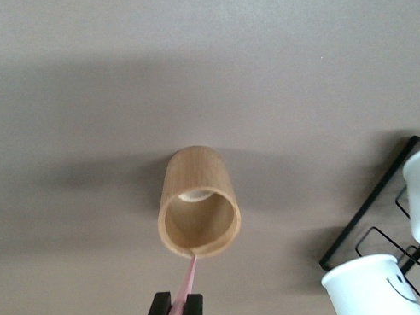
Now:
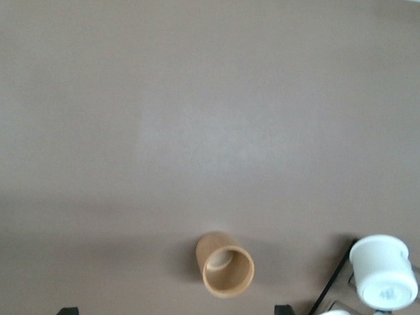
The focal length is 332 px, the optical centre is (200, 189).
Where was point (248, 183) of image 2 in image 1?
[238, 64]
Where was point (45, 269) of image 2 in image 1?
out of view
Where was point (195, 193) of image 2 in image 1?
[153, 90]
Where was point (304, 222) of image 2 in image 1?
[332, 118]
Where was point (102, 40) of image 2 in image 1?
out of view
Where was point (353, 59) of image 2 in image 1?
out of view
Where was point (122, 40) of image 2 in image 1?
out of view
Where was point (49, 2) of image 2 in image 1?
out of view
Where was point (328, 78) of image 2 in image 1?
out of view
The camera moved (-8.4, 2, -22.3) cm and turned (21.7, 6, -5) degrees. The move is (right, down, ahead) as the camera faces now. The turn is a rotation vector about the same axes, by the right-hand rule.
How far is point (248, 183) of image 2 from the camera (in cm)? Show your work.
Same point in image 1: (238, 64)
Lens distortion: small
Corrected for the turn = (238, 64) rotated by (-21.7, -6, 5) degrees = (206, 198)
Shift in x = 206 - 248 = -42 px
Pixels from centre = 206 - 200 = 6 px
Depth = (focal length * move right - pixels from centre * move ahead) / shift = (332 * (-8.4) - 6 * (-22.3)) / (-42) = (-2788.8 - (-133.8)) / (-42) = -2655 / (-42) = 63.2 cm
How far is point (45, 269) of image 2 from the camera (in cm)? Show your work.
Same point in image 1: out of view, so can't triangulate
Depth ≈ 60.5 cm
